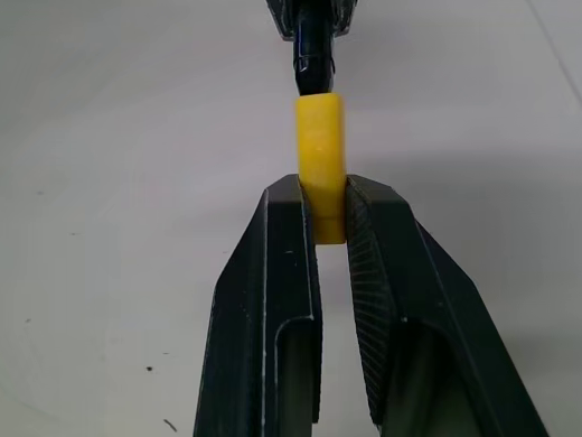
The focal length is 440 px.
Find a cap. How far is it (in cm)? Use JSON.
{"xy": [319, 151], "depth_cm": 9.4}
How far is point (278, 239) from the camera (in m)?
0.070
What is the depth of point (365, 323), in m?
0.072
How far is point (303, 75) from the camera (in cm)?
10.3
